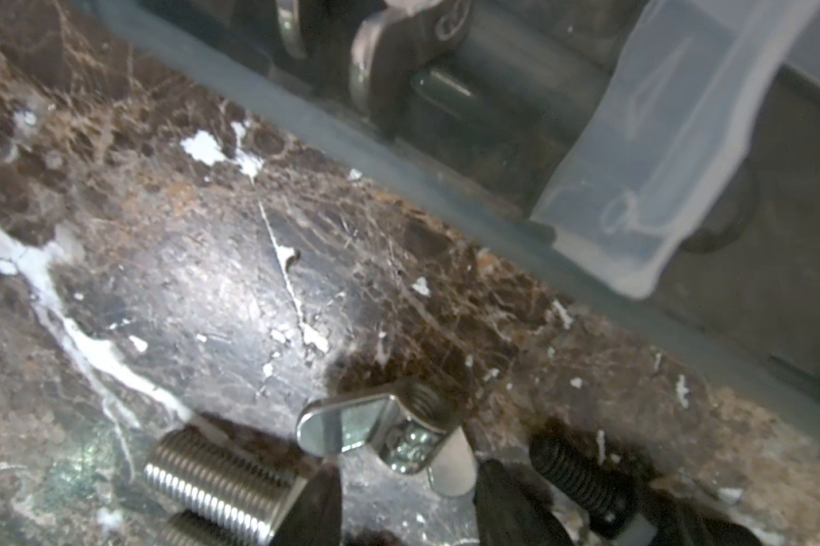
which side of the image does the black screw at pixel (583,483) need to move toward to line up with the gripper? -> left
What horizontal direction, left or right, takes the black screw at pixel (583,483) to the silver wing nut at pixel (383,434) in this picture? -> left
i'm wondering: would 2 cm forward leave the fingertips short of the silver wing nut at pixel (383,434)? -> no
